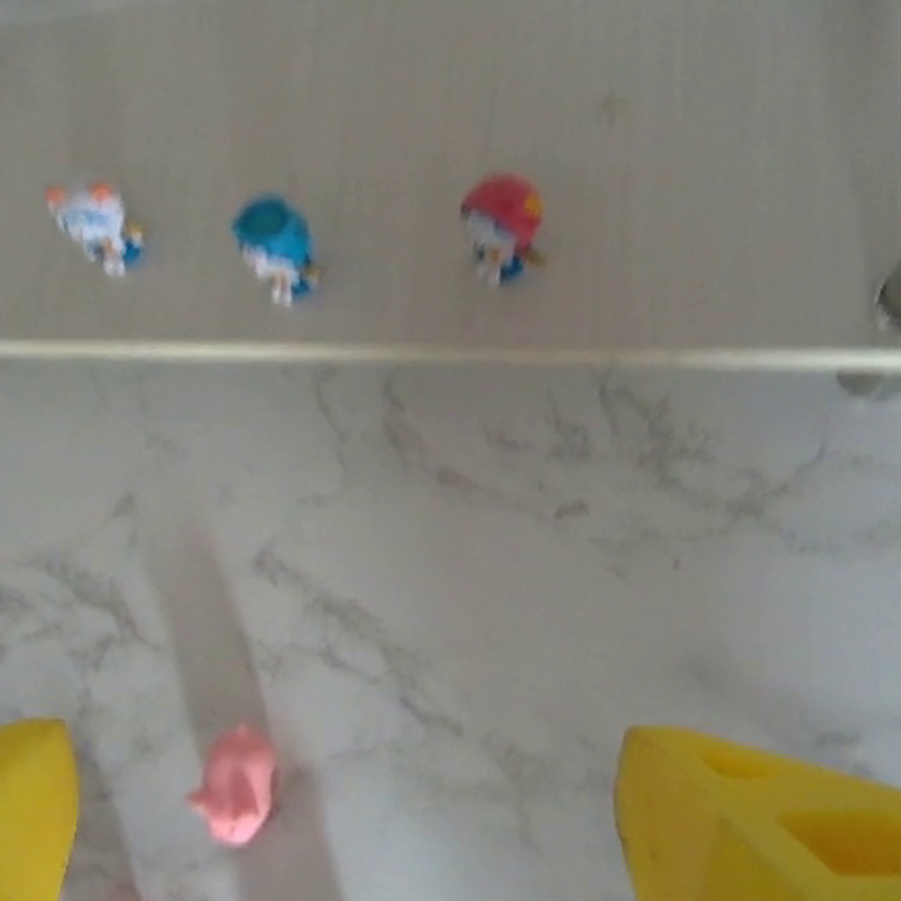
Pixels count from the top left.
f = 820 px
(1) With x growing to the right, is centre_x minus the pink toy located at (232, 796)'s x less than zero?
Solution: no
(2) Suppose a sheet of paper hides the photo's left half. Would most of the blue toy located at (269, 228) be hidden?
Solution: yes
